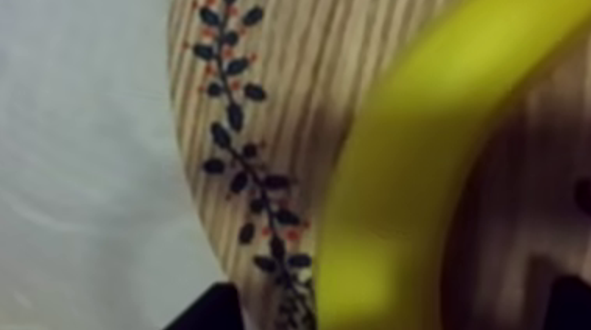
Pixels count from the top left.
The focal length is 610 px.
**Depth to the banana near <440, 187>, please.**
The depth of the banana near <440, 187> is 15 cm.

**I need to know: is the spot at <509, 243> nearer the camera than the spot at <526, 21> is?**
no

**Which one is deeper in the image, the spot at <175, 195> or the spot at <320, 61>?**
Looking at the spot at <320, 61> and the spot at <175, 195>, the one further back is the spot at <175, 195>.

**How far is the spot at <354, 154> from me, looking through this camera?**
By my estimate, the spot at <354, 154> is 16 cm from the camera.

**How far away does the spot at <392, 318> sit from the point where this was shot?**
The image puts the spot at <392, 318> at a depth of 16 cm.

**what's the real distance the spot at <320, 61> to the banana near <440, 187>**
The actual distance between the spot at <320, 61> and the banana near <440, 187> is close to 6 cm.

